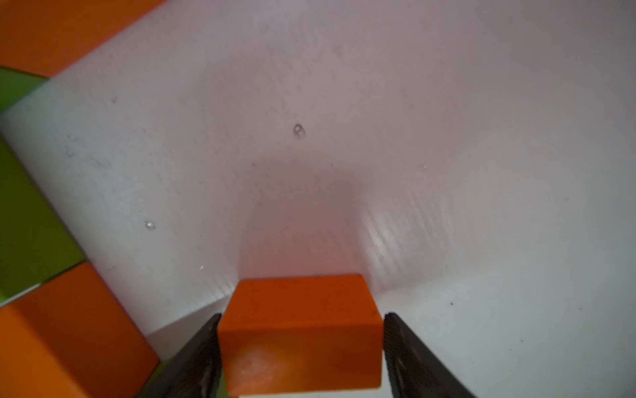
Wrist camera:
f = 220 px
Check the distance from my fingertips to the orange block at <299, 310>. Reply in plain English.
=> The orange block at <299, 310> sits 0.6 inches from the gripper's fingertips.
